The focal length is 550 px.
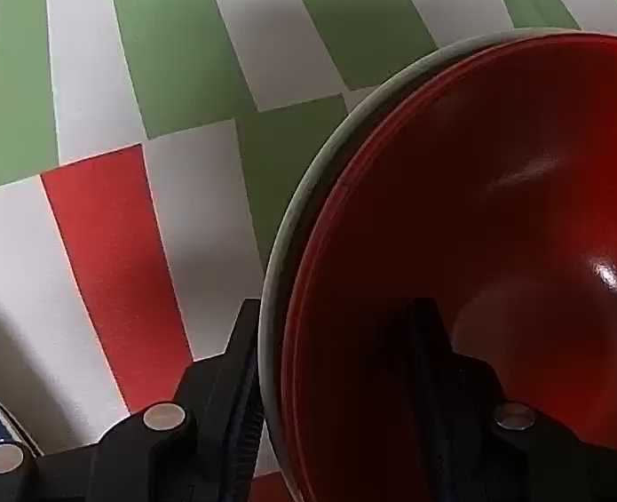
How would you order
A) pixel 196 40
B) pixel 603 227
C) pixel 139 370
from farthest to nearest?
pixel 196 40, pixel 139 370, pixel 603 227

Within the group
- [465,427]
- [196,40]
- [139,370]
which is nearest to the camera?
[465,427]

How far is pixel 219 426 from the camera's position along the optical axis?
0.266 feet

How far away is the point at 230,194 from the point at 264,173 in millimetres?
12

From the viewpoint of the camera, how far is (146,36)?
167mm

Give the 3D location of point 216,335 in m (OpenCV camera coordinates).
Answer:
(-0.026, 0.024, 0.149)

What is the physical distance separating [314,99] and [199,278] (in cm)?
6.5

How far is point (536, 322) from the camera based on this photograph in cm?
13.1

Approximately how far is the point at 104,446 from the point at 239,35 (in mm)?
139

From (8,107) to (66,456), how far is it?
0.426 ft

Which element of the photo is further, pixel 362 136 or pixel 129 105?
pixel 129 105

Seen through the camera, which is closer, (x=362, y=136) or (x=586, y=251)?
(x=362, y=136)

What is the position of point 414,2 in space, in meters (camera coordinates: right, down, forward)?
(0.037, -0.087, 0.176)

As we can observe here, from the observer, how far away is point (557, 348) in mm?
129

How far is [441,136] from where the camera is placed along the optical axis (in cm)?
10.1

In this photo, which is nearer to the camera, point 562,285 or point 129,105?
point 562,285

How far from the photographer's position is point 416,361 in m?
0.10

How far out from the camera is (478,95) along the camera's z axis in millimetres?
97

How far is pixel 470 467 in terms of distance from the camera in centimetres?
7.3

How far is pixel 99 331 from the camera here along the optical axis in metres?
0.15

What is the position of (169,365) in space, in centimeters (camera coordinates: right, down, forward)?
(-3.9, 3.2, 14.6)

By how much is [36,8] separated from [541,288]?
190 millimetres
